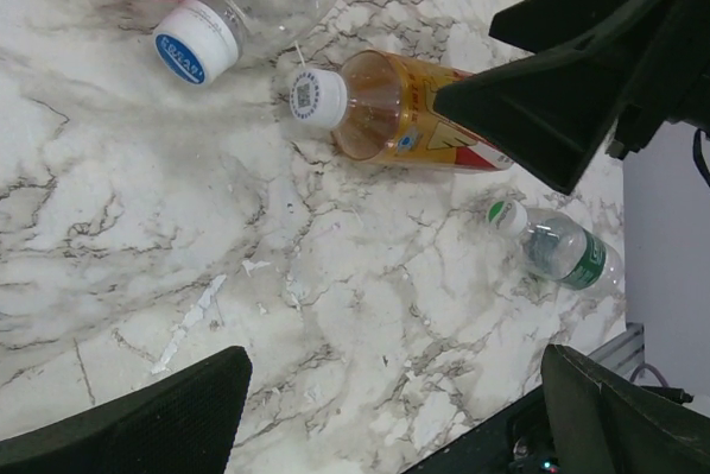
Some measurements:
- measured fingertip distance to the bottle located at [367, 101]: 19 centimeters
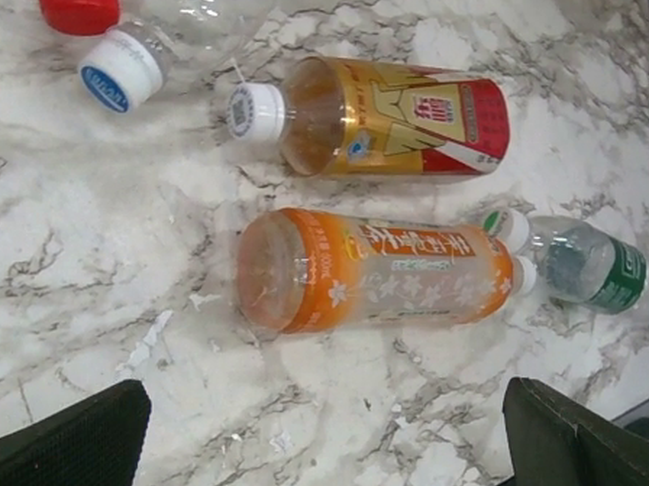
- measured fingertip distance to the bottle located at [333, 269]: 16 centimeters
